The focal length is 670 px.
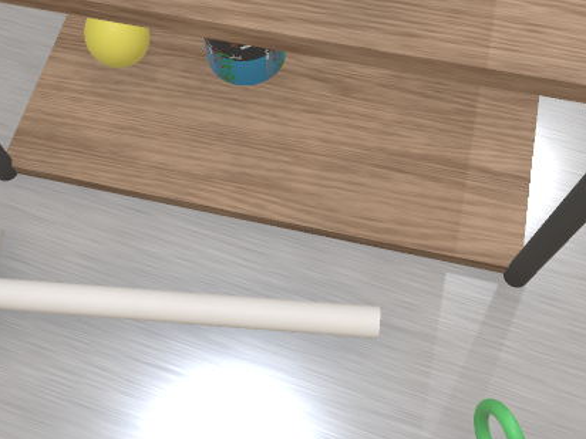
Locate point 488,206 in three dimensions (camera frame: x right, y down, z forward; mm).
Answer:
(159, -10, 554)

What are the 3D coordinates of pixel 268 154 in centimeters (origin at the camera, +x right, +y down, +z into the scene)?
(-2.2, -5.6, 57.6)

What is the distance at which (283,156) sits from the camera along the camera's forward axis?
57.4cm

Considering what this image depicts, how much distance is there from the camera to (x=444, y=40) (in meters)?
0.336

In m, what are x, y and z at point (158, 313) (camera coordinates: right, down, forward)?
(-0.103, 0.072, 0.509)

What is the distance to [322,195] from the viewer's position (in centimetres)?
55.9

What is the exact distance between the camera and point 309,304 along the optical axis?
1.673 ft

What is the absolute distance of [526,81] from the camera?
332mm

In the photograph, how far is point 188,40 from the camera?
2.053ft

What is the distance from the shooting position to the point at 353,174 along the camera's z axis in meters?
0.567

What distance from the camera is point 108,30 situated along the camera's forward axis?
0.565 metres

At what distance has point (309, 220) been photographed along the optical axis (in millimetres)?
550
